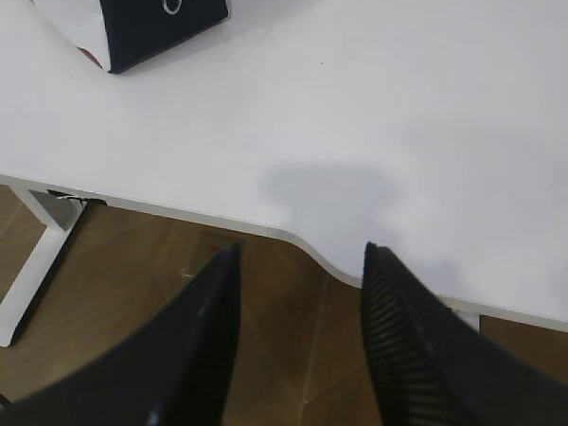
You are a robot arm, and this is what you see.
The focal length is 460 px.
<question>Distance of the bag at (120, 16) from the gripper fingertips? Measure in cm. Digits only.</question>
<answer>33.8</answer>
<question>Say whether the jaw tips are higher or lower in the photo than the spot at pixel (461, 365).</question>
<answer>higher</answer>
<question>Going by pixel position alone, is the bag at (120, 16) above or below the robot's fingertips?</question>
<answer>above</answer>
